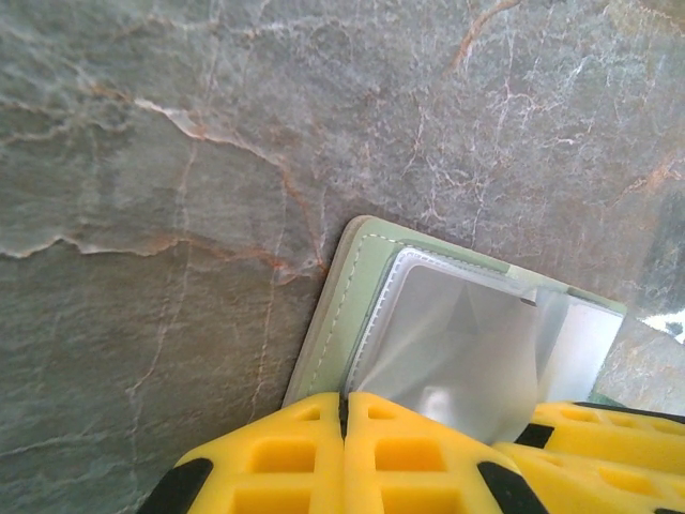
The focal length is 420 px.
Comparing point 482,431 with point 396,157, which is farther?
point 482,431

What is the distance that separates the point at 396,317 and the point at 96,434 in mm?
61

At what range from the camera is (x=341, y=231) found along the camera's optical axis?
84 mm

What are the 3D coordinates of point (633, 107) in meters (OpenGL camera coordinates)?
(0.096, 0.049, -0.136)

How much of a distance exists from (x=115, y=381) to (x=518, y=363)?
0.353ft

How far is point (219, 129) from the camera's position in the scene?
6.5cm

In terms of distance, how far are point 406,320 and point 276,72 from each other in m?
0.058

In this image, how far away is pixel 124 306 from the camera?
0.213 feet

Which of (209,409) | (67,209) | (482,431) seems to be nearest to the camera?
(67,209)

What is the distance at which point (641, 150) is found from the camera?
14.9cm

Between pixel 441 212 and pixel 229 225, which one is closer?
pixel 229 225

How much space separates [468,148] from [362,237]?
36mm

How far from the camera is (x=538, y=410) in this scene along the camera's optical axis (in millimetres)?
130

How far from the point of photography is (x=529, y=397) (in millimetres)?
131

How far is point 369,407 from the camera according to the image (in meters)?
0.083

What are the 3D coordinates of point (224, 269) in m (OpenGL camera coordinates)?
(-0.019, -0.002, -0.073)

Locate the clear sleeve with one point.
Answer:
(460, 343)

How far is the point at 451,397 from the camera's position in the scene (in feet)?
0.367
